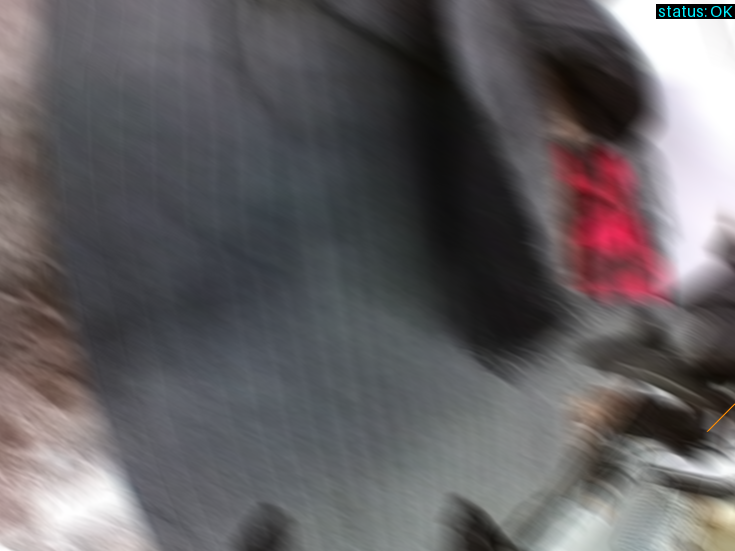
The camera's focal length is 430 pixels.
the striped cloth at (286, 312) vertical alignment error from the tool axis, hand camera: 10 millimetres up.
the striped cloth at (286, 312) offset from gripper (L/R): 35 millimetres left.
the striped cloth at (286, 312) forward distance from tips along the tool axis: 98 millimetres.
